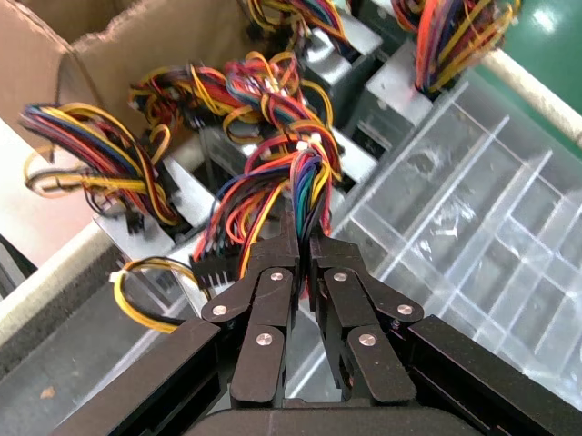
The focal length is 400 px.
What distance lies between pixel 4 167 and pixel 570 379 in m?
0.769

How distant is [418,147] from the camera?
21.99 inches

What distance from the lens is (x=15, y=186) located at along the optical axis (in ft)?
1.663

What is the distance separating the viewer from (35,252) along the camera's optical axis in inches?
19.85

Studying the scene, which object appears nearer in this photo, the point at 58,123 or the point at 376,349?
the point at 376,349

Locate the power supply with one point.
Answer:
(345, 150)

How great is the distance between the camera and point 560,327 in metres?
0.515

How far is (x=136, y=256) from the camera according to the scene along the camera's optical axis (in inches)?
11.97

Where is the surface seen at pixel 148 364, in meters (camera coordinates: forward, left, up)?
(0.083, 0.030, -0.031)

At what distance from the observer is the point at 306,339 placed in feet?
1.488

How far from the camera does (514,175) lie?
1.892 ft

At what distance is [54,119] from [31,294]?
0.186m

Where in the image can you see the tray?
[504,227]

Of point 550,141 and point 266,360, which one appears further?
point 550,141

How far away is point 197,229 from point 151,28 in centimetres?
17.8

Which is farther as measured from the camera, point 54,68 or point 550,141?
point 550,141

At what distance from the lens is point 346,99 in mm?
427

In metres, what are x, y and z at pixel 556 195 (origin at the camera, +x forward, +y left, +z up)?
(0.579, -0.380, 0.032)
